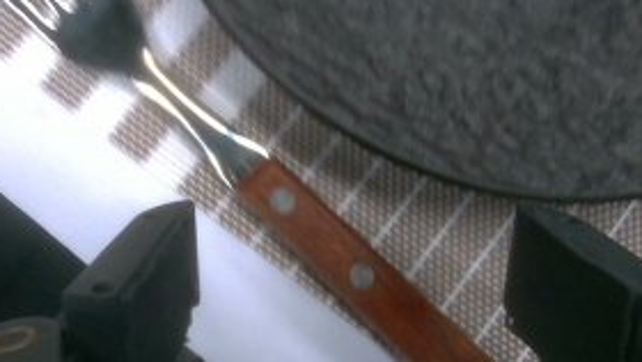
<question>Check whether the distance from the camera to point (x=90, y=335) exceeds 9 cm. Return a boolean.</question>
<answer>false</answer>
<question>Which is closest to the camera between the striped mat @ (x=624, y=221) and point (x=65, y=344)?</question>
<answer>point (x=65, y=344)</answer>
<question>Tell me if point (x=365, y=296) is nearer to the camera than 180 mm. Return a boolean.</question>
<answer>true</answer>
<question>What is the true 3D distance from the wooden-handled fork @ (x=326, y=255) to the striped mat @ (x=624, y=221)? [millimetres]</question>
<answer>about 83 mm</answer>
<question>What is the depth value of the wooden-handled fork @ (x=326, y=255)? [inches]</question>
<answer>about 5.1 in</answer>
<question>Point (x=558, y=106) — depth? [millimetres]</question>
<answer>about 121 mm</answer>
